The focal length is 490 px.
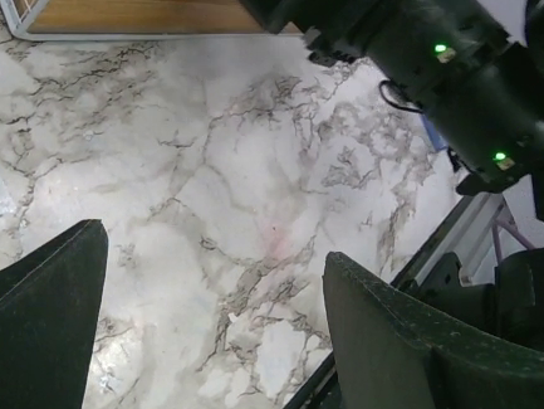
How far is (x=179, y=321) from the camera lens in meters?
0.293

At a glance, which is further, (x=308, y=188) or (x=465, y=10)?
(x=308, y=188)

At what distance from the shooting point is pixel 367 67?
0.557m

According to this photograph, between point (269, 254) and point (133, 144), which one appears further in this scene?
point (269, 254)

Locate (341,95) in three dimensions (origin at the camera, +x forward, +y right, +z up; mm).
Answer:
(500, 68, 110)

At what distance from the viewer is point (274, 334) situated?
0.347 m

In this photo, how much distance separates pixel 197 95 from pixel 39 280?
27.3cm

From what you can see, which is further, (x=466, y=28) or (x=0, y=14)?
(x=0, y=14)

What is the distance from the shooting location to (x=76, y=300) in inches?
4.39

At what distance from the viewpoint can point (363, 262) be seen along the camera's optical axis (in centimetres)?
45.0

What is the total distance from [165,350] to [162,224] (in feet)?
0.247

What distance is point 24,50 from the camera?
0.265 meters

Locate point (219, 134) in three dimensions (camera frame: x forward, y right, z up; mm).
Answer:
(360, -39, 52)

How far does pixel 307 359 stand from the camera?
1.197 feet

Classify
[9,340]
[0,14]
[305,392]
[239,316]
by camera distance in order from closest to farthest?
[9,340]
[0,14]
[239,316]
[305,392]

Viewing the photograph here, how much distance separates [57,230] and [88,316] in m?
0.149

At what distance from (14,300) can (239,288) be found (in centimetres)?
25.0

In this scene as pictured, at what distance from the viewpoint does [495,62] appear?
23.8cm

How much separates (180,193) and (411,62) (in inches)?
6.30

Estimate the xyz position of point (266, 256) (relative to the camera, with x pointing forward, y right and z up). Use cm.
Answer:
(36.2, -0.4, -3.8)

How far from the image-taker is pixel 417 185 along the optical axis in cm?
56.8

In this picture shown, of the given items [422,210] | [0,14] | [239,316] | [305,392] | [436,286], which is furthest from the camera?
[422,210]

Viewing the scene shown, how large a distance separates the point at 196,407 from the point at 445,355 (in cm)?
25.1
